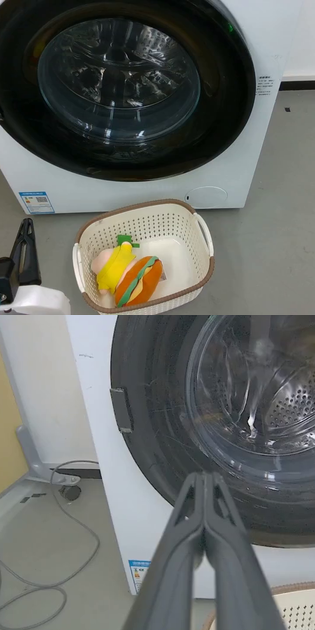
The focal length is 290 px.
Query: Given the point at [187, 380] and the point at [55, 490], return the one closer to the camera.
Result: The closer one is the point at [187, 380].
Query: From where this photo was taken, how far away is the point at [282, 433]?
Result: About 46.0 cm from the camera.
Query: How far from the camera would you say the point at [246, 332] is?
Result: Somewhere near 38.4 cm.
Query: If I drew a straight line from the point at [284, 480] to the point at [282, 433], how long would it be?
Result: Straight line: 7.8 cm.
